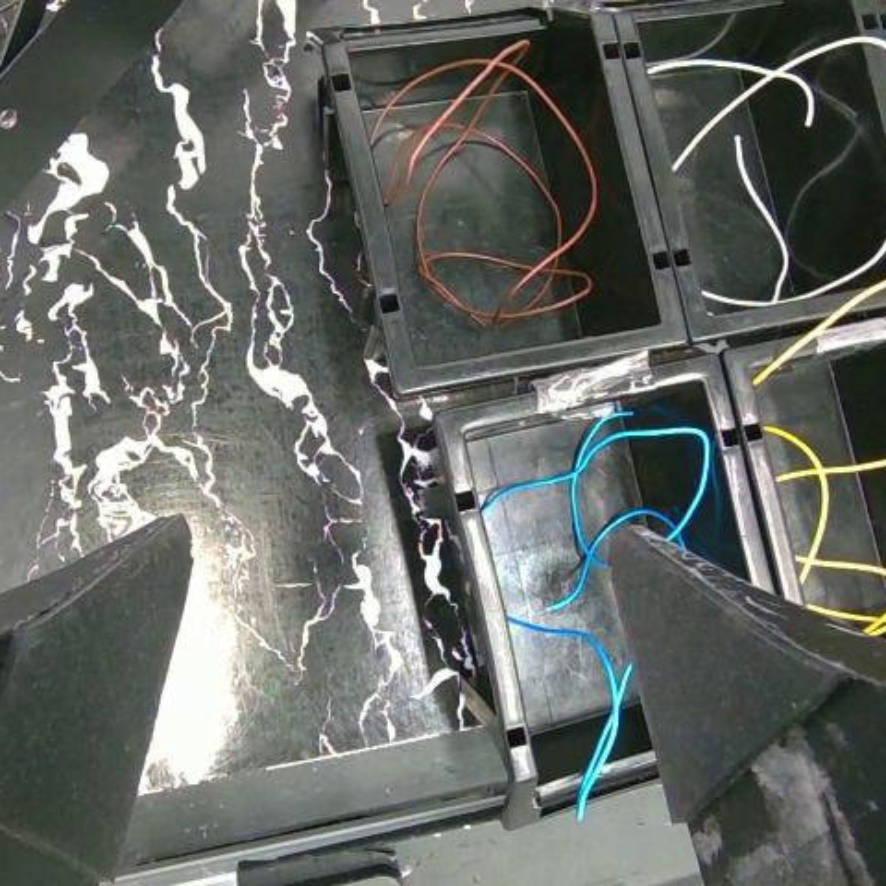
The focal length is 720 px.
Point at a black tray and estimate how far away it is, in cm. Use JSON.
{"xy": [491, 211], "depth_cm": 35.6}
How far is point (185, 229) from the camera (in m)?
0.340
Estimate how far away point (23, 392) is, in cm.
32.3
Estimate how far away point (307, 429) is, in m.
0.340
